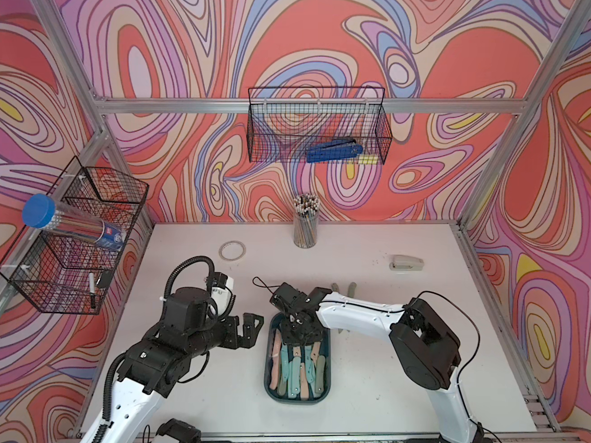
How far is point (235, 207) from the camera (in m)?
1.22
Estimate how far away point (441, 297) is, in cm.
55.3
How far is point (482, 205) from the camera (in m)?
1.17
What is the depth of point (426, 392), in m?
0.59
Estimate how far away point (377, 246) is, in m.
1.16
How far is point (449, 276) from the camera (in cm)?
108.0
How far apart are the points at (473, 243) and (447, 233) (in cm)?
10.6
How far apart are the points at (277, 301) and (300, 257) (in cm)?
39.1
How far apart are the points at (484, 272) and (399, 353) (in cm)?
79.8
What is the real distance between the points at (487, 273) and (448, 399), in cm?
72.2
